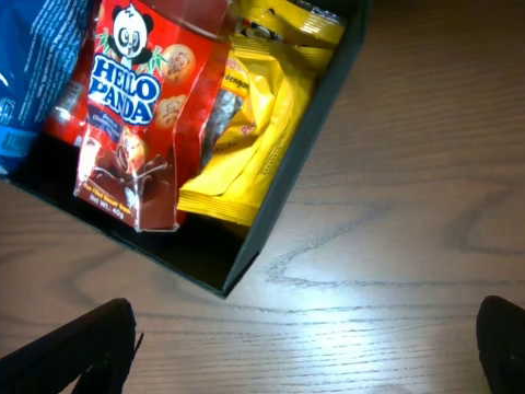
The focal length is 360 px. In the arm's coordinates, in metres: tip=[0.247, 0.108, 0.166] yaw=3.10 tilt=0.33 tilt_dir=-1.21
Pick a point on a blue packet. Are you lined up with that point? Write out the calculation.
Blue packet: at (21, 34)
Spot straight below the gripper: (332, 211)
Gap right in the image ≈ -0.155 m
Gap up in the image ≈ 0.104 m
Image right, in the arm's axes = (cos(yaw), sin(yaw)) = (cos(3.10), sin(3.10)) = (-0.999, 0.042)
Image up, in the arm's axes = (-sin(yaw), cos(yaw)) = (-0.042, -0.999)
Move = gap right × image right + gap up × image up = -0.155 × (-0.999, 0.042) + 0.104 × (-0.042, -0.999) = (0.150, -0.110) m
Target = tip + move = (0.247, 0.108) + (0.150, -0.110) = (0.397, -0.002) m
Length of the move = √(0.150² + (-0.110)²) = 0.186 m
Lined up (within 0.02 m)? 0.186 ≥ 0.02, so no
